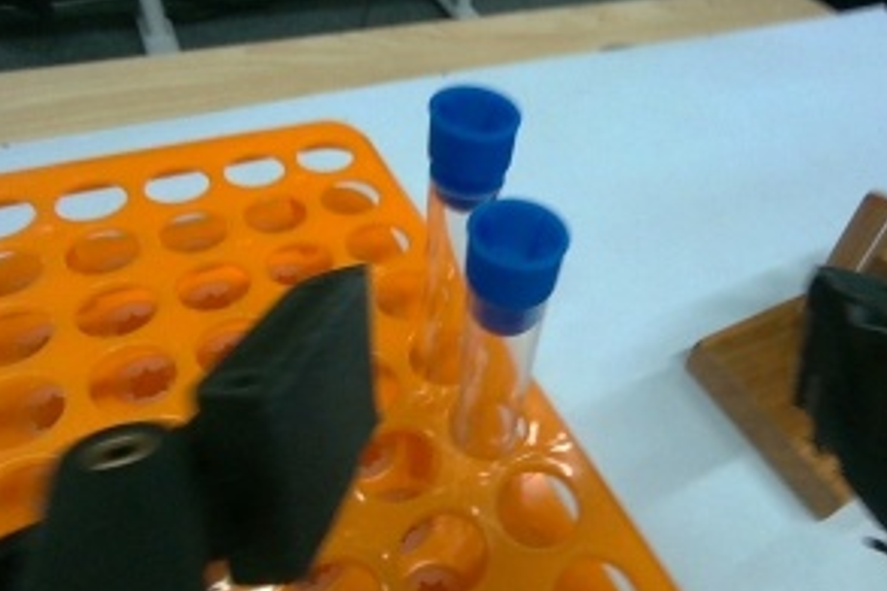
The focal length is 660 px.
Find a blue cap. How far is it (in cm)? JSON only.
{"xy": [476, 116], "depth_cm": 11.8}
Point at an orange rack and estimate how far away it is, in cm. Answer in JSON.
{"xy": [104, 265], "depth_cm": 17.9}
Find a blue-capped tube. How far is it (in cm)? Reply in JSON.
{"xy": [519, 240], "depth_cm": 10.4}
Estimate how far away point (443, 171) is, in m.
0.12
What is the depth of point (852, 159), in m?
0.36
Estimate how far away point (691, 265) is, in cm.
27.8
